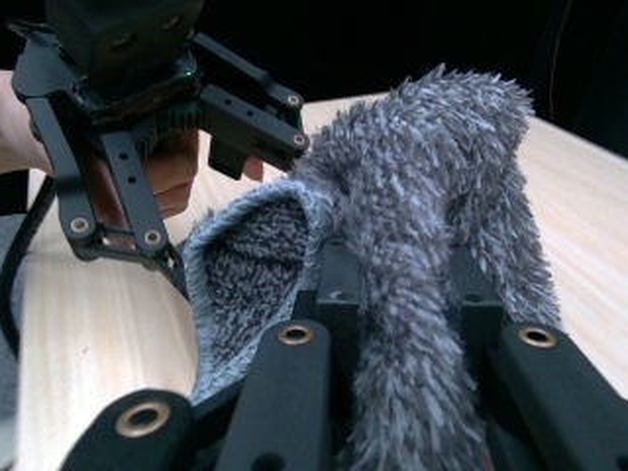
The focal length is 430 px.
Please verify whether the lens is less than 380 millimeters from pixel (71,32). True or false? True.
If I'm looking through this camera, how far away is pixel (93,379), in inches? 9.5 inches.
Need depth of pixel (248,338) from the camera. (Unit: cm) 11.2 centimeters.
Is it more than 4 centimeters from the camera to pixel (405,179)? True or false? True.
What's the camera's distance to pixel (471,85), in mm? 105 millimeters.
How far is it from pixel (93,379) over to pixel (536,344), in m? 0.244 meters.
